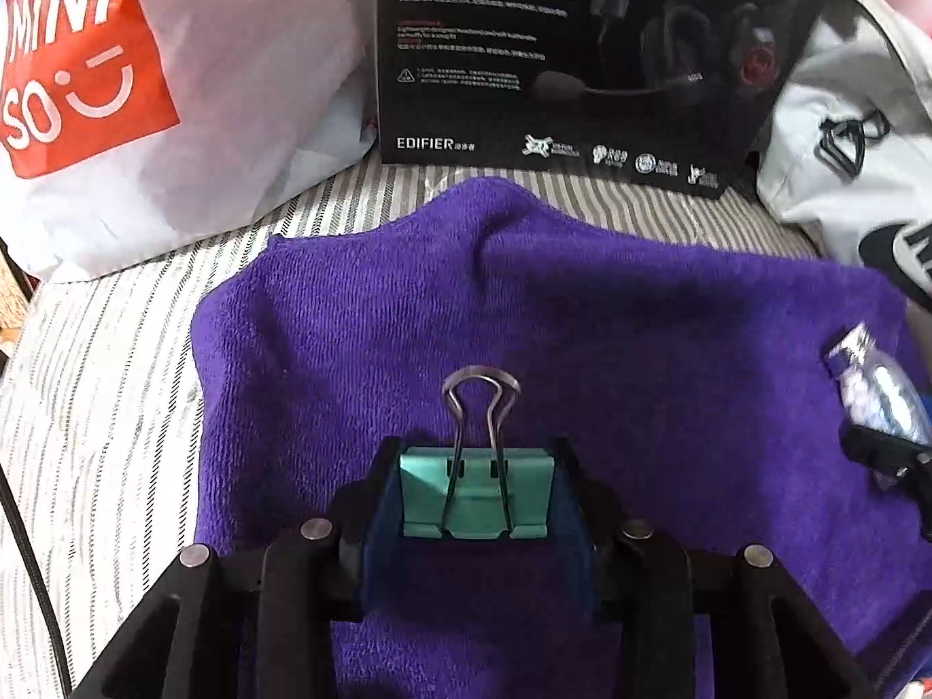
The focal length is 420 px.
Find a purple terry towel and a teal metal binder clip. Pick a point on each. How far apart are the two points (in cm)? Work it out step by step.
Purple terry towel: pixel (676, 364), depth ≈ 14.9 cm
Teal metal binder clip: pixel (490, 493), depth ≈ 10.7 cm
Difference across the image ≈ 8.0 cm
Depth difference = 14.9 − 10.7 = 4.2 cm
Straight-line distance = √(difference across the image² + depth difference²) = √(8.0² + 4.2²) = 9.0 cm
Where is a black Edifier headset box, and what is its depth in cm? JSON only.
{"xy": [603, 23], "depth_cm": 13.2}
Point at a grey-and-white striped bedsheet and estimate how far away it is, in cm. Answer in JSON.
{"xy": [128, 481], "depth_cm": 11.0}
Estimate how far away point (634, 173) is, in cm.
20.8
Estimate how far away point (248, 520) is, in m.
0.088
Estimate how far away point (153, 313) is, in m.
0.146
